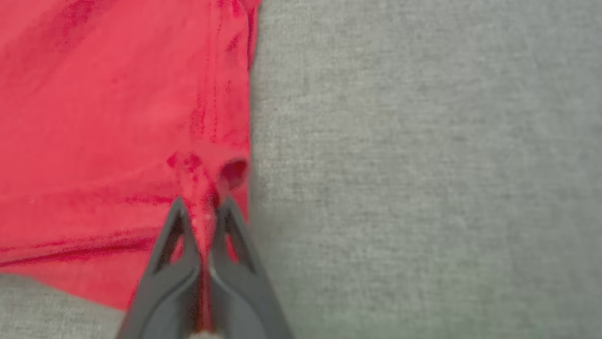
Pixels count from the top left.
> State how much farther from the camera the surface at [303, 11] is than the surface at [39, 335]. [millimetres]
70 millimeters.
> Work out how much farther the surface at [324, 35] lies from the camera than the surface at [356, 156] does. [millimetres]
30 millimeters.
> Which of these is closer to the viewer: the surface at [566, 284] or the surface at [402, 51]?
The surface at [566, 284].
> Quick one: depth of the surface at [18, 217] in millimetres?
125 millimeters.
